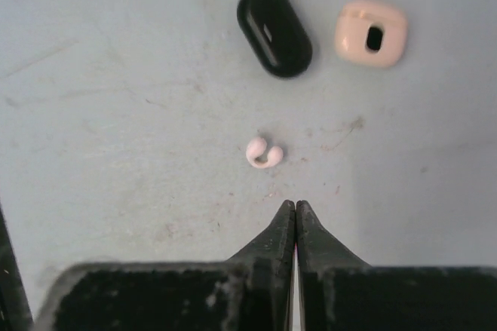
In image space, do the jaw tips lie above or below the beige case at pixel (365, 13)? below
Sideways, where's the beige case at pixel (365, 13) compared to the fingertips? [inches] right: 2.0
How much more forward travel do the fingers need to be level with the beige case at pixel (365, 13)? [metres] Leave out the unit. 0.149
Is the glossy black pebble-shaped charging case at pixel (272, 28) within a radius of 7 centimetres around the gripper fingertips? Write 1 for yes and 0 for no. 0
